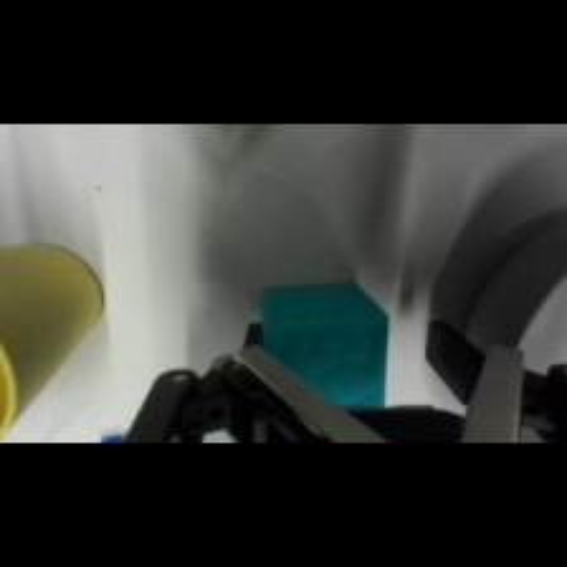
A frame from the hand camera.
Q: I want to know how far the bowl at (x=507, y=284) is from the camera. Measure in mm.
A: 148 millimetres.
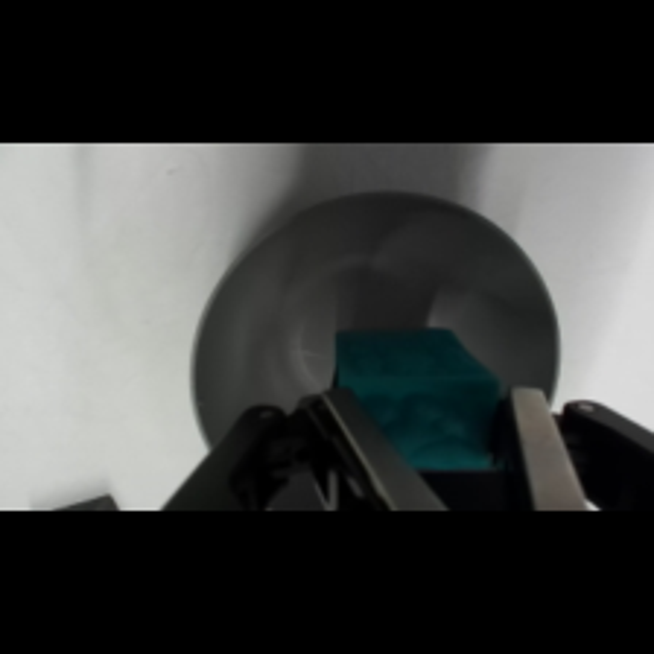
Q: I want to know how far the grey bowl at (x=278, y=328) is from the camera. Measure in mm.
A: 213 millimetres.
